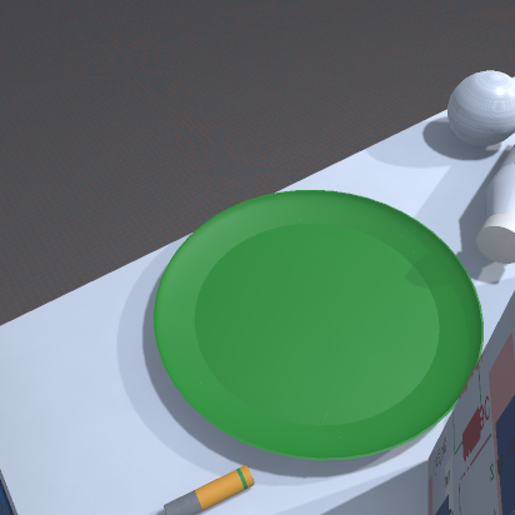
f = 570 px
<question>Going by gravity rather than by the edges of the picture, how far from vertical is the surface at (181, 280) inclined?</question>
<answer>67°</answer>
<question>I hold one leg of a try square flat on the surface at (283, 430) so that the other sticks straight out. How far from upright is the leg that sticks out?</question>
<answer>20°</answer>
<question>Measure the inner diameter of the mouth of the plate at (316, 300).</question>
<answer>19.3 centimetres</answer>
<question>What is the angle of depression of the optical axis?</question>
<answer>49°</answer>
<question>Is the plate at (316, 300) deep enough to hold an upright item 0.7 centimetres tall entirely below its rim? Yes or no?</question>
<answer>Yes</answer>
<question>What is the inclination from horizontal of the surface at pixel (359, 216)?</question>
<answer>22°</answer>
